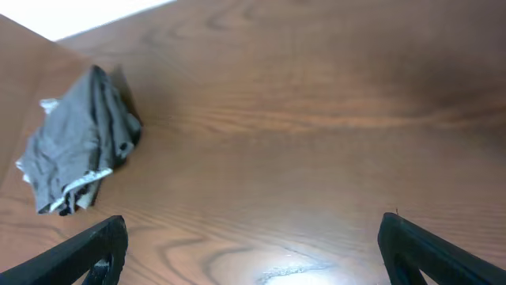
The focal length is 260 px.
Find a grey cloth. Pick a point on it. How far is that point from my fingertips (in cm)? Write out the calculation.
Where the fingertips would meet: pixel (250, 235), depth ≈ 9.5 cm
Grey cloth: pixel (83, 141), depth ≈ 55.3 cm
Forward = object depth - fingertip depth = 55.3 - 9.5 = 45.8 cm
Right of the fingertips ≈ -36.3 cm
Down from the fingertips ≈ -3.5 cm
Total distance = √(forward² + right² + down²) = √(45.8² + (-36.3)² + (-3.5)²) = 58.5 cm
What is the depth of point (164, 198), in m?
0.480
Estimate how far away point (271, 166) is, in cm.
39.9
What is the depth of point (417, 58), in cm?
34.0
